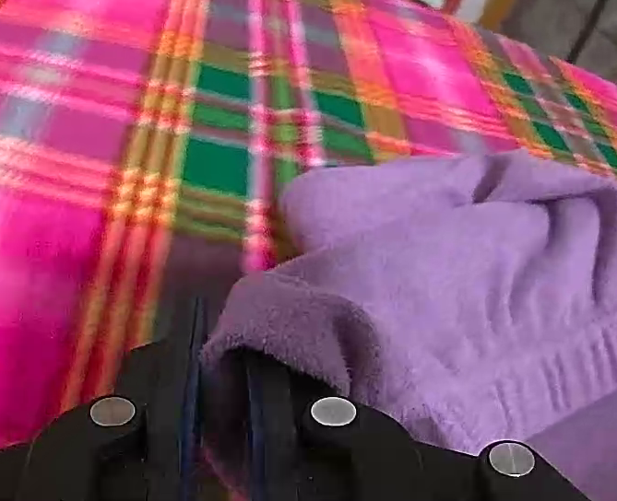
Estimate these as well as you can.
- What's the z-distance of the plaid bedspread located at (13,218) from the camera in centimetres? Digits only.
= 21.9
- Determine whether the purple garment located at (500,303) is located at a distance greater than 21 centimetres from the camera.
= Nope.
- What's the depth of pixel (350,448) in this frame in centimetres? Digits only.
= 7.3
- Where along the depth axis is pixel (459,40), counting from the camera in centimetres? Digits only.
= 50.4
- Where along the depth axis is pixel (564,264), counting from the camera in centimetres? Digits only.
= 17.2
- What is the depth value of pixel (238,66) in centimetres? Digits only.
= 35.1
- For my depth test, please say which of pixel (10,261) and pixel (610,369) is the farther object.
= pixel (10,261)
